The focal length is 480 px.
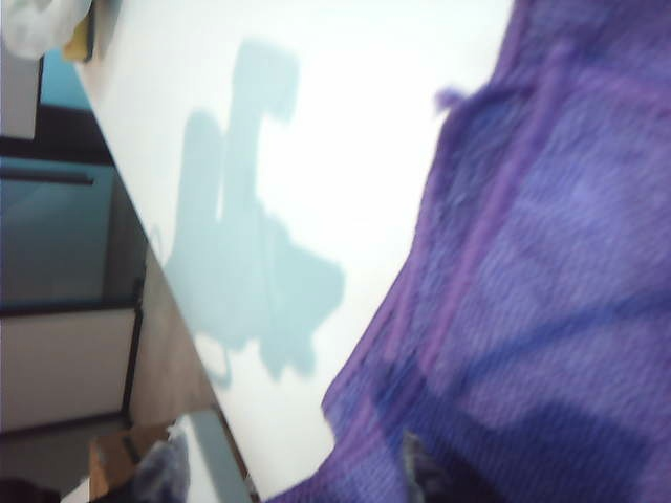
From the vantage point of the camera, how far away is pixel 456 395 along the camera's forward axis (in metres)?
0.107

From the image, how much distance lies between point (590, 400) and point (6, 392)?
3.858 meters

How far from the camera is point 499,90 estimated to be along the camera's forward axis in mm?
92

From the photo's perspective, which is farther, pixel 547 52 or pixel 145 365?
pixel 145 365

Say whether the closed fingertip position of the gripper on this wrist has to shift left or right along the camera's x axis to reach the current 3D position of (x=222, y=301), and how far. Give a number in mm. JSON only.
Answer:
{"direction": "left", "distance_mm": 54}

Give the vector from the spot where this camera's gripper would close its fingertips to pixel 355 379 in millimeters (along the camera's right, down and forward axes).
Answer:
(13, 0, 41)

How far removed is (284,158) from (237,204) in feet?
0.168

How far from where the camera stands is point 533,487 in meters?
0.094

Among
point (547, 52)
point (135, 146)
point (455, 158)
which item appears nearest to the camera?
point (547, 52)

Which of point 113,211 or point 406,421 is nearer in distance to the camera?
point 406,421

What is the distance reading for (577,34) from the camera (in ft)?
0.257

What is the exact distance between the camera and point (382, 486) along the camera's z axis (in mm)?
124

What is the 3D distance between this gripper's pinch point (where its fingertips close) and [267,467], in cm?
13.4

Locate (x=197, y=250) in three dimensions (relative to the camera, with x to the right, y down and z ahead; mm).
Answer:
(-86, 1, 285)

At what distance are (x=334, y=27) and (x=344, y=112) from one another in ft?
0.100

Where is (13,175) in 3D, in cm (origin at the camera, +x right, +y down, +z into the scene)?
(-187.5, -42.6, 273.1)

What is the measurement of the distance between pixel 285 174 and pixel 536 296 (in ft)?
0.422

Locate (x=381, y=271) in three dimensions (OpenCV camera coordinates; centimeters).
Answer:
(1.2, 0.7, 14.8)

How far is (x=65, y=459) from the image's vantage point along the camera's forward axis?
3.229 meters

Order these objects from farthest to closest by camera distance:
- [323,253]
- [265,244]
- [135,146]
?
[135,146] → [265,244] → [323,253]

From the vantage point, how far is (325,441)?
0.176 meters

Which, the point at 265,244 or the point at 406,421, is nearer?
the point at 406,421

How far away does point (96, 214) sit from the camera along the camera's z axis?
301.0cm

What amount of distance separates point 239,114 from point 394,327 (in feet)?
0.501

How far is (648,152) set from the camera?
0.243 feet

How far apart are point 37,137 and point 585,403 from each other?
285.3 cm

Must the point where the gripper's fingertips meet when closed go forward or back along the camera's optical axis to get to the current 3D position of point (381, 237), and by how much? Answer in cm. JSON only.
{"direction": "forward", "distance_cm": 5.2}
